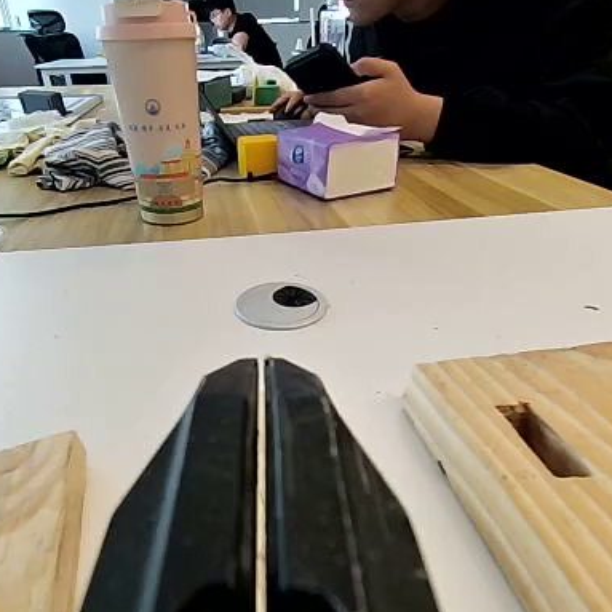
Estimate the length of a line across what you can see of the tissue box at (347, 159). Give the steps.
Actual size ≈ 13.4 cm
Edge pixels: (278, 152), (396, 164)
Size in pixels = √((396 − 278)² + (164 − 152)²) = 119 px
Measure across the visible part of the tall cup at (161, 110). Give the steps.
Actual size ≈ 7.0 cm
Edge pixels: (120, 112), (198, 109)
Size in pixels = √((198 − 120)² + (112 − 109)²) = 78 px
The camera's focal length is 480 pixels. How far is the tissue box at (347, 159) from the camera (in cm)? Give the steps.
Distance = focal length × actual size ÷ size in pixels = 480 × 13.4 ÷ 119 = 54.1 cm
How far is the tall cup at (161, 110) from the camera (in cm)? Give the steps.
Distance = focal length × actual size ÷ size in pixels = 480 × 7.0 ÷ 78 = 43.1 cm
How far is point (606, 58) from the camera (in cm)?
61.5
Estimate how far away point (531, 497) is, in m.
0.146
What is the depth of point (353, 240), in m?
0.366
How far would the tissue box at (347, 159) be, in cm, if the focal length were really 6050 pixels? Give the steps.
Distance = focal length × actual size ÷ size in pixels = 6050 × 13.4 ÷ 119 = 681.3 cm
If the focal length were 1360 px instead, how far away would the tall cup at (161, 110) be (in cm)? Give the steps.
Distance = focal length × actual size ÷ size in pixels = 1360 × 7.0 ÷ 78 = 122.1 cm
